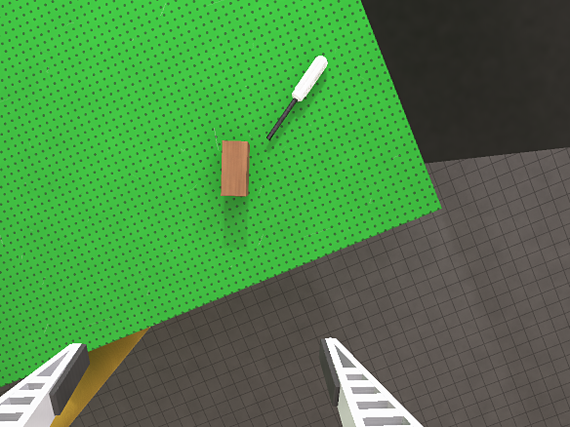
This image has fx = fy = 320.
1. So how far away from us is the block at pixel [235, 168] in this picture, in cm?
Approximately 40.5 cm.
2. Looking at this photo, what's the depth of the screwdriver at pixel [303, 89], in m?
Approximately 0.427 m.
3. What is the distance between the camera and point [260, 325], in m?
Approximately 1.123 m.
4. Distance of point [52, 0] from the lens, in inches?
Approximately 16.3 in.
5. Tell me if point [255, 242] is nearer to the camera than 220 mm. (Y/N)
N.
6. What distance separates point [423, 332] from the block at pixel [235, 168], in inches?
Approximately 40.4 in.
